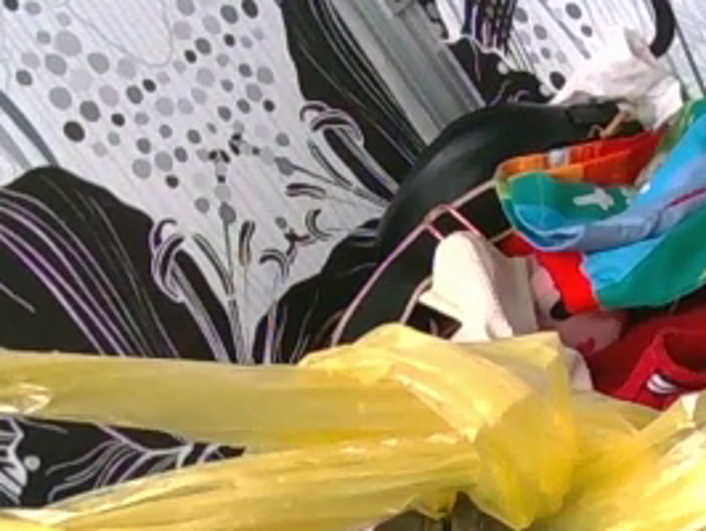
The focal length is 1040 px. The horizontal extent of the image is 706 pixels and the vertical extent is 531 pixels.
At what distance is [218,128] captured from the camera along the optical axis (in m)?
0.816

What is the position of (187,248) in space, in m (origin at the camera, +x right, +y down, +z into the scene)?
(-0.122, -0.011, 0.788)

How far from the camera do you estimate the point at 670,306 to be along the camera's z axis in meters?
0.639

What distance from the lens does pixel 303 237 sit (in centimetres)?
84.3

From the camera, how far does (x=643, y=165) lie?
74.4 cm

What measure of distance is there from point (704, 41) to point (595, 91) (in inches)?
3.53

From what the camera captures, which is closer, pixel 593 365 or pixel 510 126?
pixel 593 365

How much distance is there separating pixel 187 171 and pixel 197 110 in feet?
0.159

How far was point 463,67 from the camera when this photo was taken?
88.8 cm

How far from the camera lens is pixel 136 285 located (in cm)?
76.2

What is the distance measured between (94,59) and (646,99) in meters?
0.398

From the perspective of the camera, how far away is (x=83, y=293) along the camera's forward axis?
741mm

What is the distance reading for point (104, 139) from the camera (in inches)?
30.17

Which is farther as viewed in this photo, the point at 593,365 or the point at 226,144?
the point at 226,144

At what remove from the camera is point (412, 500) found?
0.121 m

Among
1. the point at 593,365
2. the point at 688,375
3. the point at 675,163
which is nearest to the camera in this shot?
the point at 688,375

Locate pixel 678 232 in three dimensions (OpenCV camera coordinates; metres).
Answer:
(0.200, -0.020, 0.626)

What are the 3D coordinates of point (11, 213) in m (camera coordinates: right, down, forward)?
(-0.228, -0.033, 0.723)

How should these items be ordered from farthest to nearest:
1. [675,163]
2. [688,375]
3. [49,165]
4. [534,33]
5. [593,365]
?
[534,33] → [49,165] → [675,163] → [593,365] → [688,375]

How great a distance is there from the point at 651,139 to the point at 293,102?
0.289 meters

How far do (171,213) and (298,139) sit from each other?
13.0 cm

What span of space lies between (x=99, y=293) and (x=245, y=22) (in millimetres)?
249
